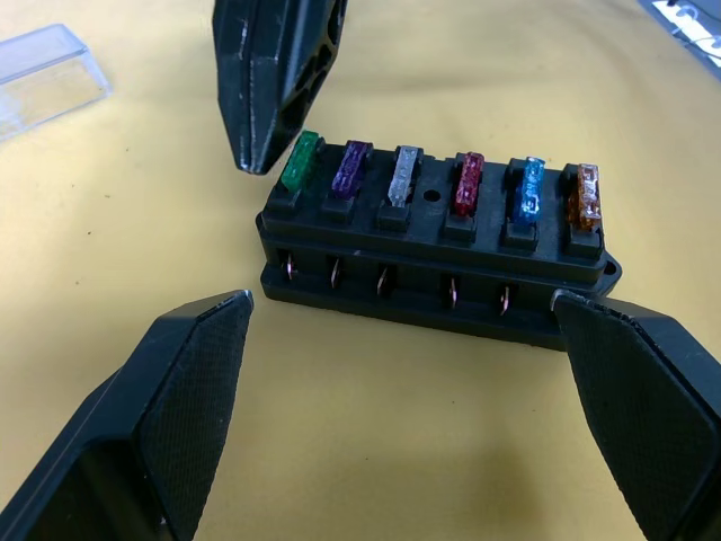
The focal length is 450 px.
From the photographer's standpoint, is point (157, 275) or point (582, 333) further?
point (157, 275)

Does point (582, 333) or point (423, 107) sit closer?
point (582, 333)

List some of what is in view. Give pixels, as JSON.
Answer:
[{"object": "clear cover", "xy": [45, 73]}]

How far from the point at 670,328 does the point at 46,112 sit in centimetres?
23.6

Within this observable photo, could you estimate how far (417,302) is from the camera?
12.3 cm

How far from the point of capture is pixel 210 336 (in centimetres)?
7.7

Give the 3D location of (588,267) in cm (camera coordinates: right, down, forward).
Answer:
(5.4, 0.0, 10.5)

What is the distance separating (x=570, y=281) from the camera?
10.9cm

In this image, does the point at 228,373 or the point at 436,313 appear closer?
the point at 228,373

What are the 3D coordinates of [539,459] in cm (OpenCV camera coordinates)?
(4.1, 4.5, 10.2)

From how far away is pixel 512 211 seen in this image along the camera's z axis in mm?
113

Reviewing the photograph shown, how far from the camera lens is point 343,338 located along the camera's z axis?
0.126 metres

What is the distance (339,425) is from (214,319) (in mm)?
47

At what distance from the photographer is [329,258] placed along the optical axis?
0.123 metres

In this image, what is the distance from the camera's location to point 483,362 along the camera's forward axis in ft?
0.392

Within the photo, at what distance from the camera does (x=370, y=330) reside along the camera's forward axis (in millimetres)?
127

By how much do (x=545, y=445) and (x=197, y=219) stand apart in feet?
0.414

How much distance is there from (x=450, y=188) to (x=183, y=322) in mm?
78
